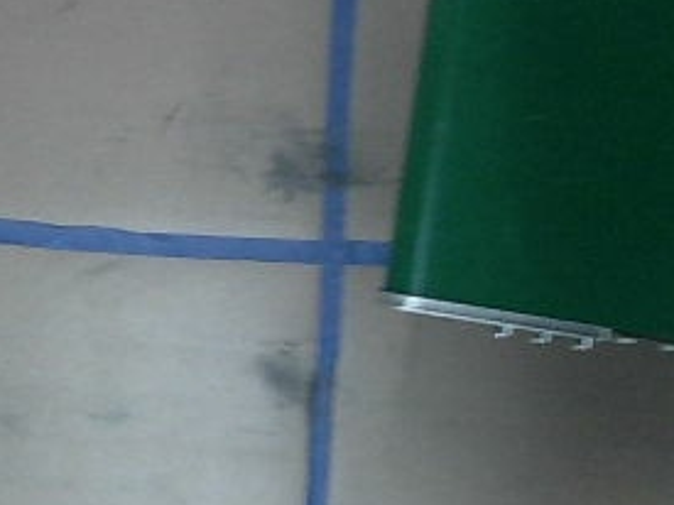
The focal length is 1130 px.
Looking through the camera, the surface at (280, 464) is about 48.1 cm away.
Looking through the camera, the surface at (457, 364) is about 48.1 cm away.
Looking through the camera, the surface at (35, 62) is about 47.2 cm away.
